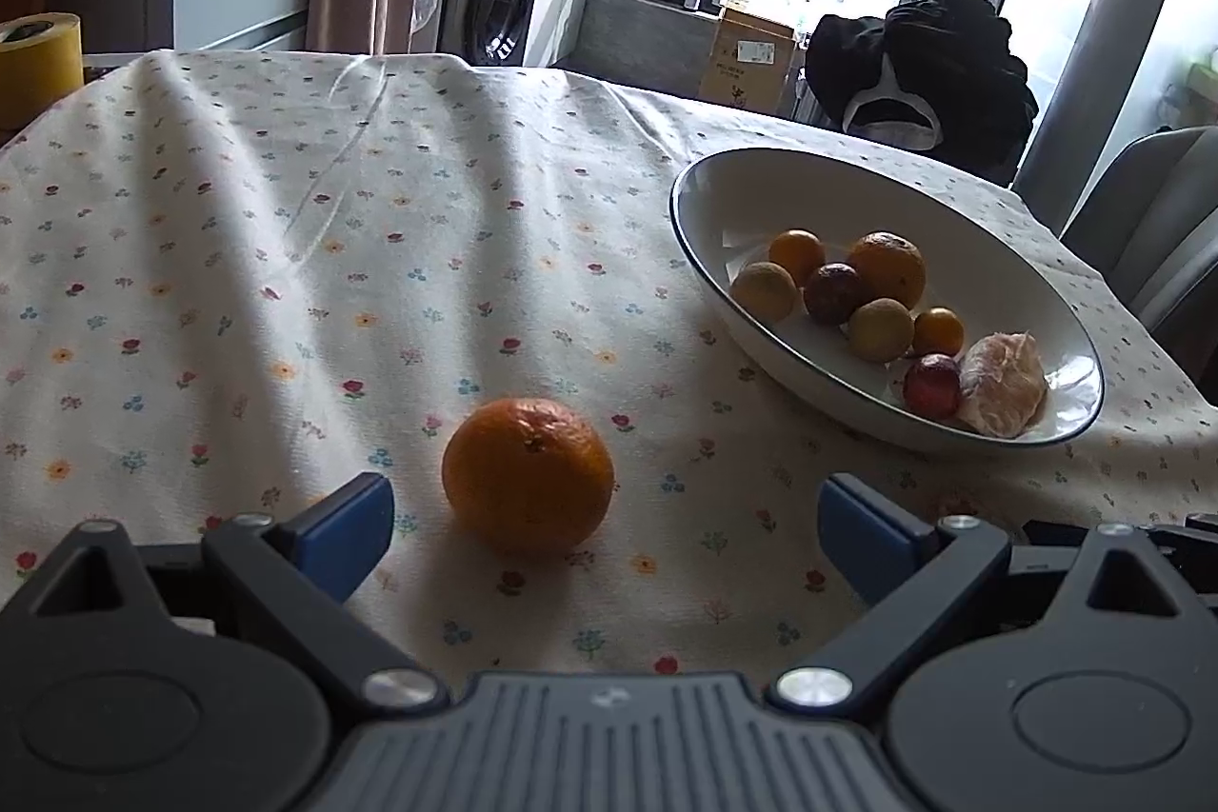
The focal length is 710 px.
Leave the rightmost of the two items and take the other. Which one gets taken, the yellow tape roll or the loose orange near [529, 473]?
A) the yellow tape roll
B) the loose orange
A

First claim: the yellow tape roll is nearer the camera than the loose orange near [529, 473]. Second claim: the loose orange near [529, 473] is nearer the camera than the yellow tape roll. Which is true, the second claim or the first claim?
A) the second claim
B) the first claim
A

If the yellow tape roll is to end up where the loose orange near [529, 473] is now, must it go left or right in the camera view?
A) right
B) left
A

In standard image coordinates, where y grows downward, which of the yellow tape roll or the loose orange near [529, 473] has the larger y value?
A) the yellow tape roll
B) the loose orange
B

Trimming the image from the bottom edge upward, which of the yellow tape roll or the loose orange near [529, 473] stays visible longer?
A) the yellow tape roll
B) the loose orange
A

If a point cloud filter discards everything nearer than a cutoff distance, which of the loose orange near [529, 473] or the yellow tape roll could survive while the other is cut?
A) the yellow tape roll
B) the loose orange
A

